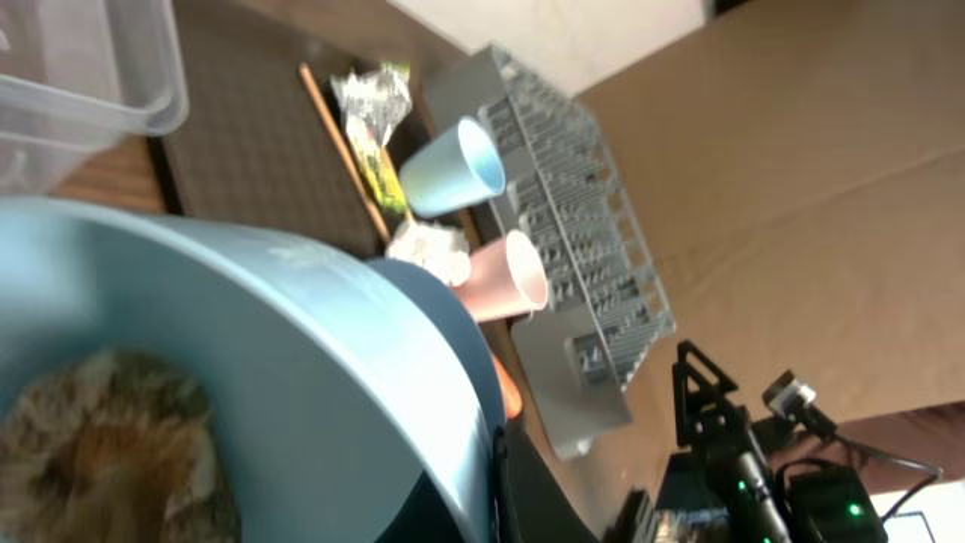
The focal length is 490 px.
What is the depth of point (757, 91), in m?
0.939
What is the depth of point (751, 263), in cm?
96.7
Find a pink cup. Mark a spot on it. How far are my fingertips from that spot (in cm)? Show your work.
Where the fingertips would meet: at (481, 445), depth ~ 9.5 cm
Pink cup: at (504, 291), depth ~ 43.3 cm
Forward = object depth - fingertip depth = 43.3 - 9.5 = 33.8 cm
Right of the fingertips ~ 1.7 cm
Down from the fingertips ~ -1.6 cm
Total distance = sqrt(forward**2 + right**2 + down**2) = sqrt(33.8**2 + 1.7**2 + (-1.6)**2) = 33.9 cm
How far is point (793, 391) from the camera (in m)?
0.469
